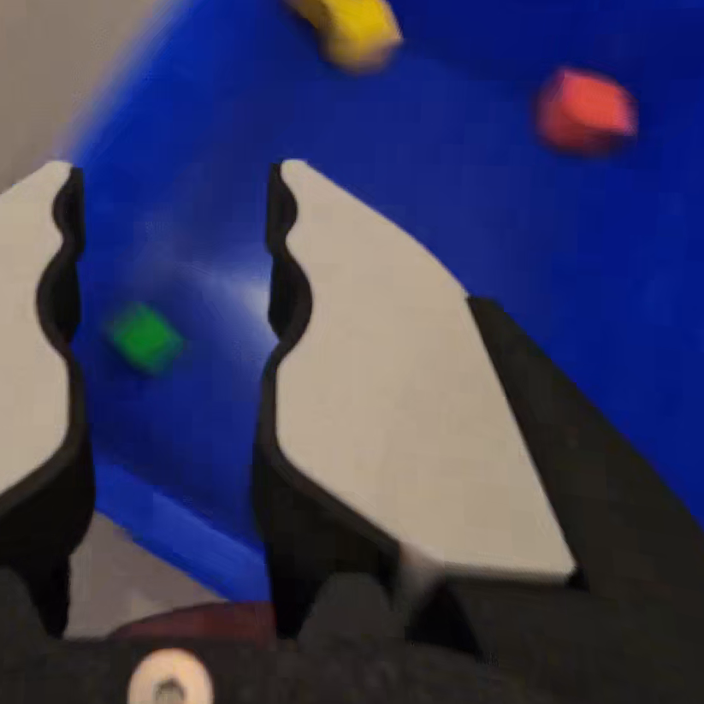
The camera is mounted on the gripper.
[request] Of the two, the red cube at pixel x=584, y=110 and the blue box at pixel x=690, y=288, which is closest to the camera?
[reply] blue box
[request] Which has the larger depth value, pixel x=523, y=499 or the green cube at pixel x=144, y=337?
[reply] green cube at pixel x=144, y=337
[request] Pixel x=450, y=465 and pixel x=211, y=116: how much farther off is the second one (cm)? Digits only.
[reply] 23.2
